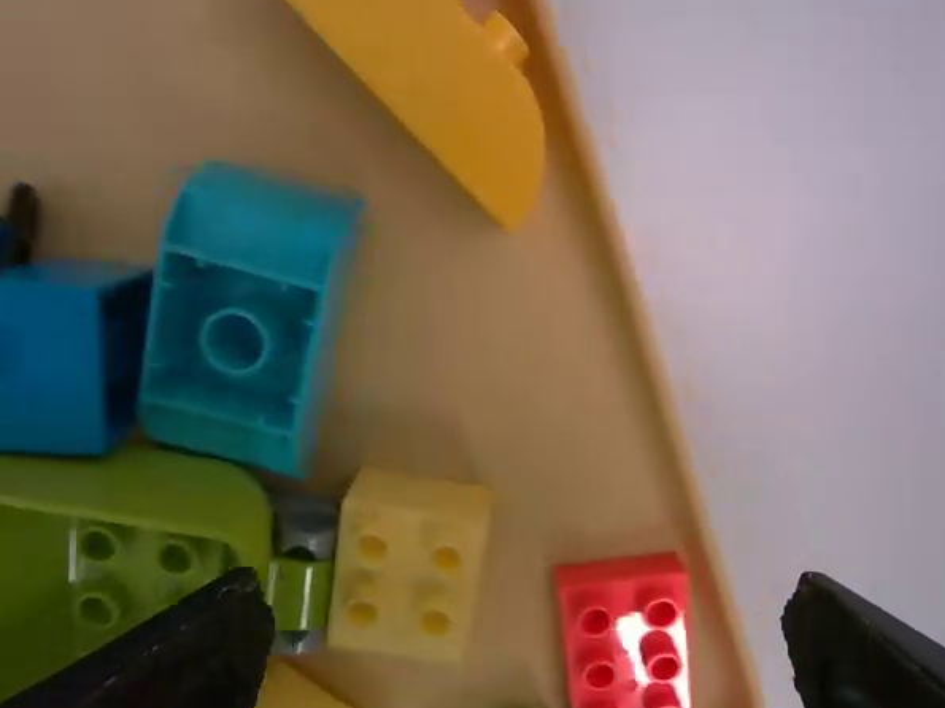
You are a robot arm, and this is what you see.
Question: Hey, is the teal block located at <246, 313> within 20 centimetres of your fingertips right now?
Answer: Yes.

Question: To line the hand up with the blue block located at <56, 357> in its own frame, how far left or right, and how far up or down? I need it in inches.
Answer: The sideways and vertical offset from the gripper's axis to the blue block located at <56, 357> is 3.3 inches to the left and 1.1 inches up.

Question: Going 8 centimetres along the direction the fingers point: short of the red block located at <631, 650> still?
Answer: No.

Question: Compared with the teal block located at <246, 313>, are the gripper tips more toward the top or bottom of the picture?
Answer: The gripper tips are closer to the bottom edge than the teal block located at <246, 313>.

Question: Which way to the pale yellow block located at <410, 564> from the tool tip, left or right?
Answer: The pale yellow block located at <410, 564>? left.

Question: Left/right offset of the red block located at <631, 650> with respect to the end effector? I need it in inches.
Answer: 1.1 inches to the right, roughly.

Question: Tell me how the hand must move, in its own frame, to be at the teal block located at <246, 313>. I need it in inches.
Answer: Using the gripper's own axes, the move from the fingertips to the teal block located at <246, 313> is 2.1 inches to the left, 1.3 inches up and 1.7 inches forward.

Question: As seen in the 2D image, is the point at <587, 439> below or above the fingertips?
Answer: In the 2D image, the point at <587, 439> is above the fingertips.

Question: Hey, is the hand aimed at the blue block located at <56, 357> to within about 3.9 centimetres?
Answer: No.

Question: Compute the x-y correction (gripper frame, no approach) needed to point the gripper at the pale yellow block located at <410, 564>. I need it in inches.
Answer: Move 1.0 inches to the left and 1.0 inches down.

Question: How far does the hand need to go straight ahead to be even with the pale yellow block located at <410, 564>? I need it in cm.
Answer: Around 3.6 centimetres to go.

